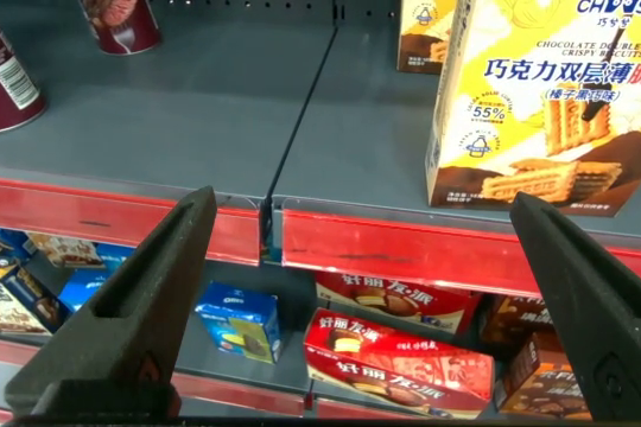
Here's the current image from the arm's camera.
After a horizontal flip of the picture, would the blue pack near (x=86, y=280) sit further to the left or right than the red pack near (x=426, y=375)?
=> Right
If the blue pack near (x=86, y=280) were moved to the other side of the red pack near (x=426, y=375), which way would it travel in the picture, left or right?
=> Right
Which side of the image centre is crowded by the yellow-and-brown biscuit box near (x=582, y=77), left or right?
=> Right
